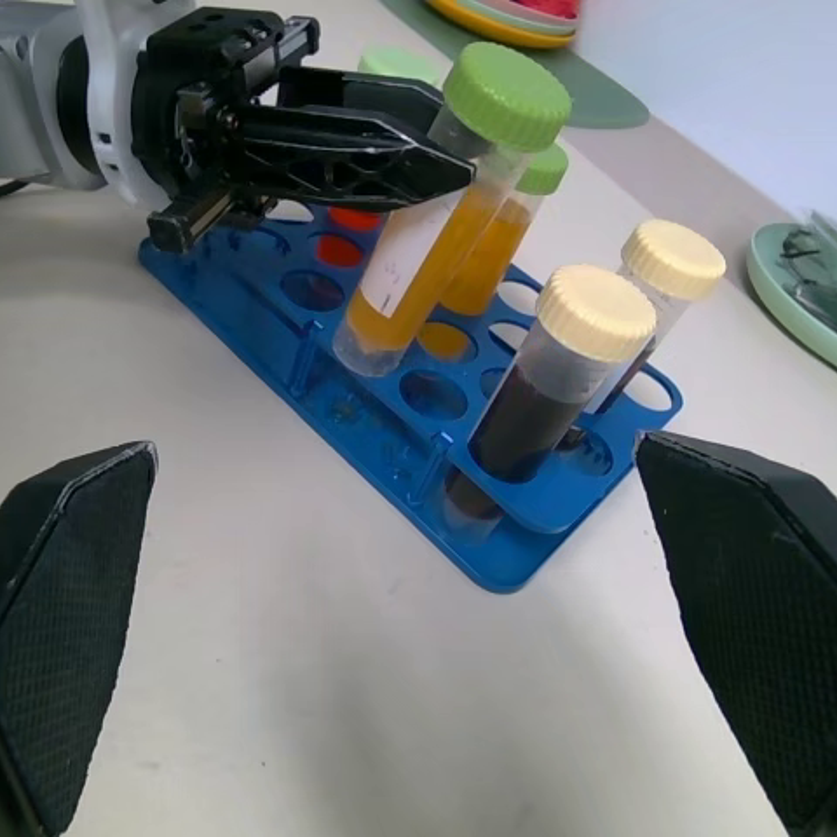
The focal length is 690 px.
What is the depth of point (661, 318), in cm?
26.5
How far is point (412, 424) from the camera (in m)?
0.259
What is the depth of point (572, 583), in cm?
27.9
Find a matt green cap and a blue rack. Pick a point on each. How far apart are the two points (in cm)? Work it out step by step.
Matt green cap: at (499, 91), depth ~ 19.4 cm
Blue rack: at (258, 286), depth ~ 28.8 cm
Gap in the image plane ~ 8.6 cm
Depth gap = 28.8 - 19.4 = 9.4 cm
Distance = sqrt(gap in the image plane**2 + depth gap**2) = sqrt(8.6**2 + 9.4**2) = 12.7 cm
